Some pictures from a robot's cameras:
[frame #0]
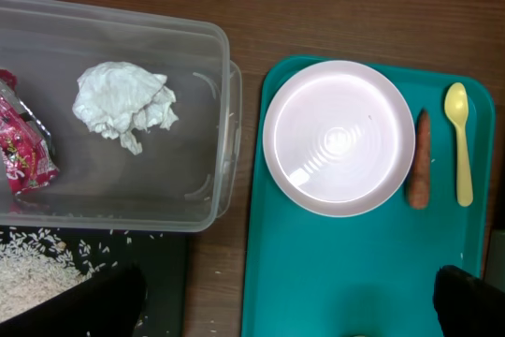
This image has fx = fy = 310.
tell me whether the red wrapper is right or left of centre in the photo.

left

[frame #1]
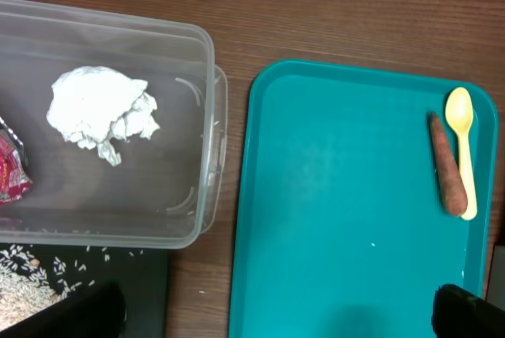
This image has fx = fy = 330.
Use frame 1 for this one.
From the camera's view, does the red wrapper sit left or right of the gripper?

left

